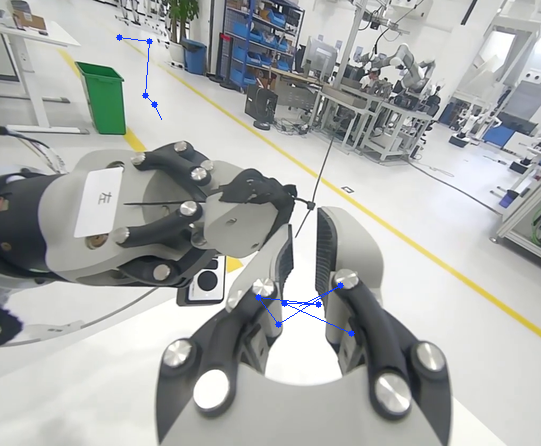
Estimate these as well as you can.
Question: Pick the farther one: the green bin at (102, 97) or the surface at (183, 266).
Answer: The green bin at (102, 97).

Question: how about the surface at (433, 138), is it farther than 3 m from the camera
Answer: Yes.

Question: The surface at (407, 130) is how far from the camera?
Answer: 3.58 m.

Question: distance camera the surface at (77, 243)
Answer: 0.14 m.

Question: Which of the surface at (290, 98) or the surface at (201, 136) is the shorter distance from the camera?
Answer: The surface at (201, 136).

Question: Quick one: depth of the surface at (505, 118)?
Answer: 4.57 m.

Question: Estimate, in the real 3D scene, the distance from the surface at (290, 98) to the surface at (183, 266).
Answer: 4.53 m.

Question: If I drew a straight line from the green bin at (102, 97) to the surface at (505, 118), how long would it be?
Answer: 7.11 m.

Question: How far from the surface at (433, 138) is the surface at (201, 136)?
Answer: 5.36 m.

